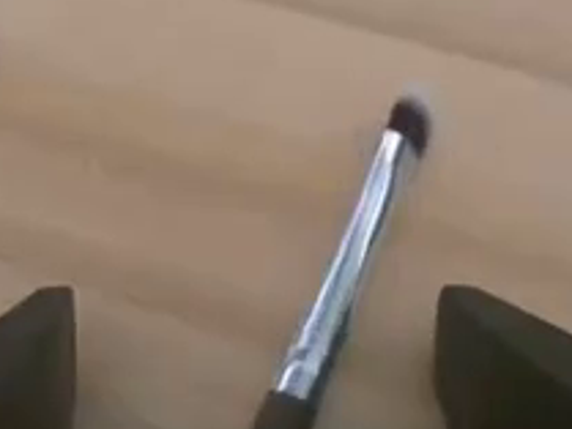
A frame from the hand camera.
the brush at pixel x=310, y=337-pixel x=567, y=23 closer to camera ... the brush at pixel x=310, y=337
